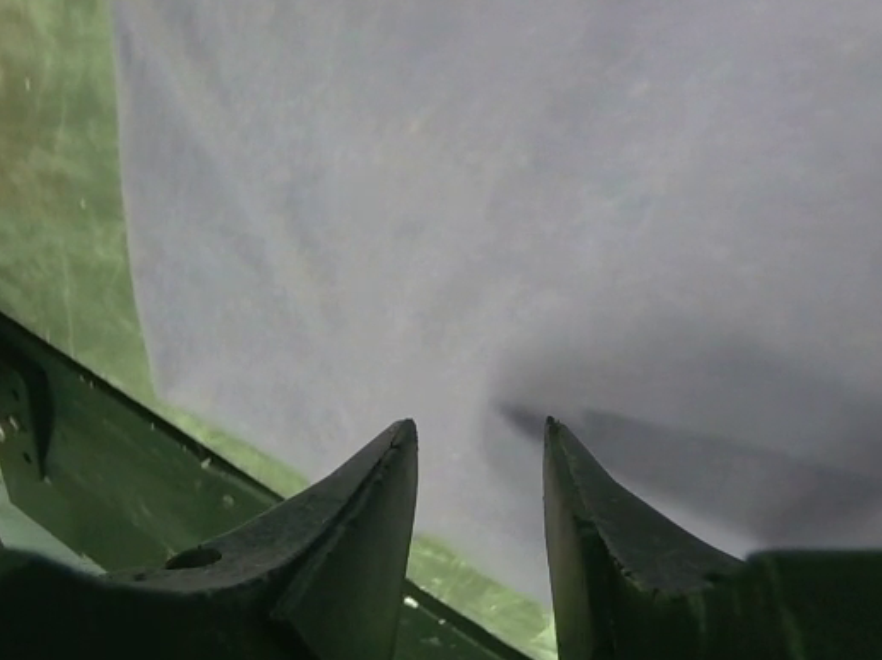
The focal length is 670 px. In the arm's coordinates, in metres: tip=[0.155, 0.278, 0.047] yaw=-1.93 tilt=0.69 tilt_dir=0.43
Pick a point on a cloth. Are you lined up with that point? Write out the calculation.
Cloth: pixel (690, 205)
Where the gripper would land if lowered straight down: (550, 380)
Gap right in the picture ≈ 0.032 m
Gap up in the picture ≈ 0.049 m
Picture right, in the arm's axes = (cos(yaw), sin(yaw)) = (cos(-1.93), sin(-1.93)) = (-0.352, -0.936)
Picture up, in the arm's axes = (-sin(yaw), cos(yaw)) = (0.936, -0.352)
Move = gap right × picture right + gap up × picture up = 0.032 × (-0.352, -0.936) + 0.049 × (0.936, -0.352) = (0.035, -0.047) m
New position = tip + move = (0.155, 0.278) + (0.035, -0.047) = (0.190, 0.231) m
Distance to move = √(0.035² + (-0.047)²) = 0.059 m
Lined up (within 0.02 m)? 0.059 ≥ 0.02, so no
